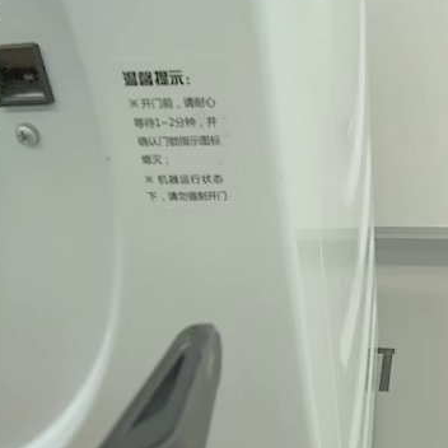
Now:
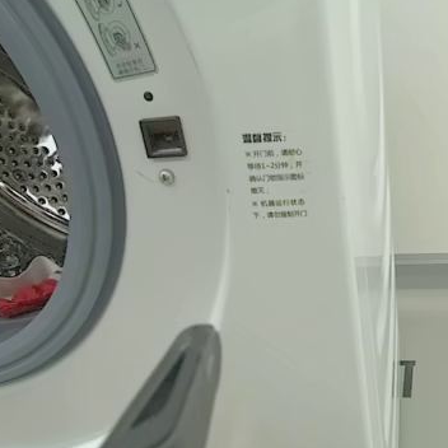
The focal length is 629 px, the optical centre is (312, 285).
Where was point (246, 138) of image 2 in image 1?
[129, 78]
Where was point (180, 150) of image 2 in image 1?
[42, 96]
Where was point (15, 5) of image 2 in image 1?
out of view
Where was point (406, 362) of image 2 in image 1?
[385, 349]
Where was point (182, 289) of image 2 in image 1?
[67, 286]
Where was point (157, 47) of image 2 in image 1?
out of view
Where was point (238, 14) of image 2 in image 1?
out of view
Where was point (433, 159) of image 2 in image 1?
[423, 123]
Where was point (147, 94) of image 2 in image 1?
out of view
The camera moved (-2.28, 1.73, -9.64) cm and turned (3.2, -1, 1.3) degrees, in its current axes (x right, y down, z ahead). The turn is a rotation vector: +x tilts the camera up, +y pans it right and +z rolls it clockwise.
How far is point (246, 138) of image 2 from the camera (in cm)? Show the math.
In image 1: (129, 78)
Lens distortion: small
Without the rotation = (129, 78) rotated by (-3.2, 1, -1.3) degrees = (140, 121)
Shift in x = 140 - 246 = -106 px
Pixels from centre = 140 - 312 = -172 px
Depth = (focal length * move right - pixels from centre * move ahead) / shift = (629 * (-2.28) - (-172) * (-9.64)) / (-106) = (-1434.12 - 1658.08) / (-106) = -3092.2 / (-106) = 29.2 cm
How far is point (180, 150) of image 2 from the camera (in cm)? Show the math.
In image 1: (42, 96)
Lens distortion: small
Without the rotation = (42, 96) rotated by (-3.2, 1, -1.3) degrees = (55, 141)
Shift in x = 55 - 180 = -125 px
Pixels from centre = 55 - 312 = -257 px
Depth = (focal length * move right - pixels from centre * move ahead) / shift = (629 * (-2.28) - (-257) * (-9.64)) / (-125) = (-1434.12 - 2477.48) / (-125) = -3911.6 / (-125) = 31.3 cm
